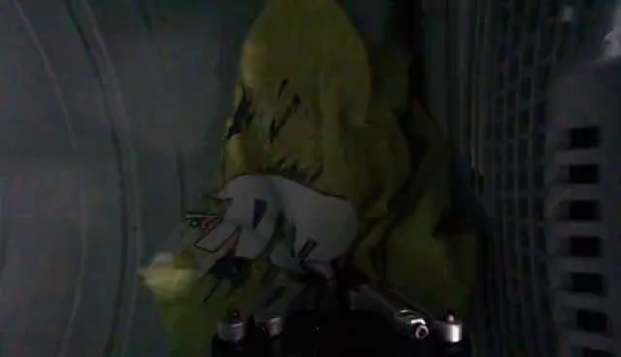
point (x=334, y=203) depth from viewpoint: 19cm.
